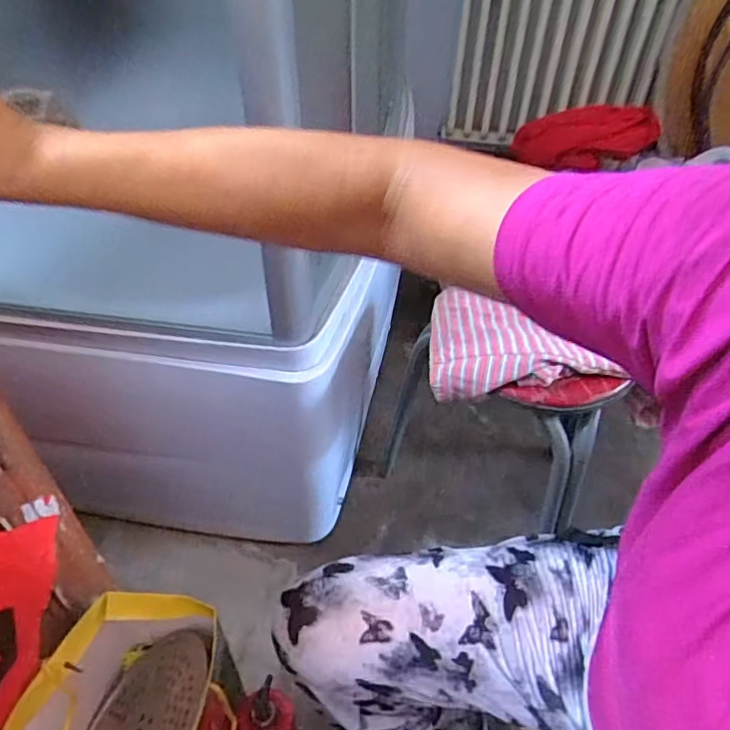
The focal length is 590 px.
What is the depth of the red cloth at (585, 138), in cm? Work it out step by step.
Endpoints: (513, 138), (658, 138)
Actual size ≈ 36.1 cm
Size in pixels = 658 − 513 = 145 px
Distance from the camera = focal length × actual size ÷ size in pixels = 590 × 36.1 ÷ 145 = 146.9 cm
